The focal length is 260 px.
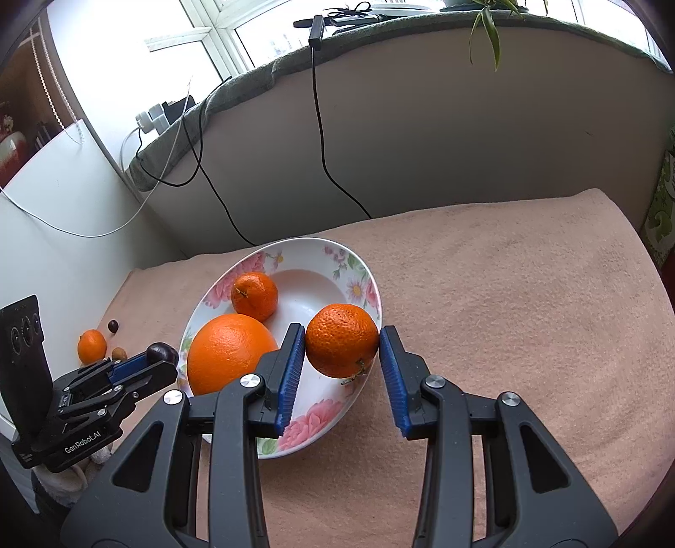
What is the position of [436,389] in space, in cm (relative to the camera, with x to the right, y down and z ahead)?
(3.1, 4.0, 7.3)

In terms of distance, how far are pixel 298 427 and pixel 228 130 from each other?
1.292 ft

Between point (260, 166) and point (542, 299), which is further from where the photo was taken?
point (260, 166)

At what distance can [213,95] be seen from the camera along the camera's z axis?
0.29 metres

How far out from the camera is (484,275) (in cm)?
17.2

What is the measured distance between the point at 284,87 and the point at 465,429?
377mm

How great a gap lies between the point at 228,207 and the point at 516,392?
49.2cm

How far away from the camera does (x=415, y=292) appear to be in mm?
187

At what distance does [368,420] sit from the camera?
0.14 meters

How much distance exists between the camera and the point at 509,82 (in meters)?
0.22

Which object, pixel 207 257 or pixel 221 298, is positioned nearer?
pixel 221 298

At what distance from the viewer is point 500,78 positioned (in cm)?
21.7

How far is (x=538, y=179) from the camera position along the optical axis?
0.997 ft

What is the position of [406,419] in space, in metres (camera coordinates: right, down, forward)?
(0.020, 0.046, 0.066)

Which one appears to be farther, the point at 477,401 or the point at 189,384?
the point at 189,384

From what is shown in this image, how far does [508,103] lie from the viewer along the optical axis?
0.24 meters

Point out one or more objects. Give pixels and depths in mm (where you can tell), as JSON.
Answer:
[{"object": "tangerine", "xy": [342, 339], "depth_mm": 109}, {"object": "dark fruit", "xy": [113, 325]}, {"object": "small brown fruit", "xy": [119, 353]}]

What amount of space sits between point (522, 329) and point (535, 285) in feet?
0.12
